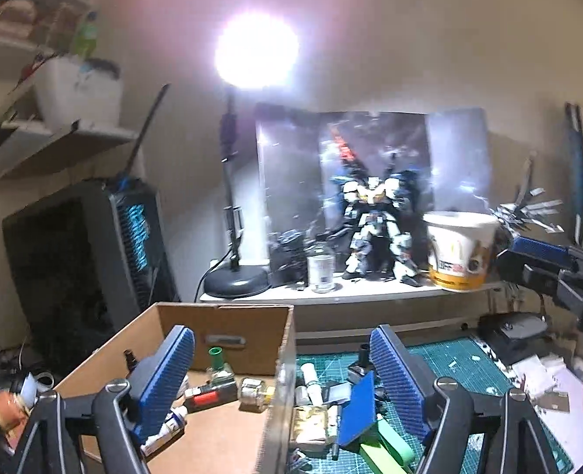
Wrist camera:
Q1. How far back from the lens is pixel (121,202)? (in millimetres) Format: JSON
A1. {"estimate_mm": 430}

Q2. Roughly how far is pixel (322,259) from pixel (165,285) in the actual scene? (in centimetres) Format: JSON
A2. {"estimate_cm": 34.8}

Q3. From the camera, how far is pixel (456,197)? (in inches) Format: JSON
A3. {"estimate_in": 22.4}

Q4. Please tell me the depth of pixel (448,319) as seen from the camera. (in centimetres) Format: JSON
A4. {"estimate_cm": 57.4}

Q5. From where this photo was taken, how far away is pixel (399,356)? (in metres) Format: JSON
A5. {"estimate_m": 0.087}

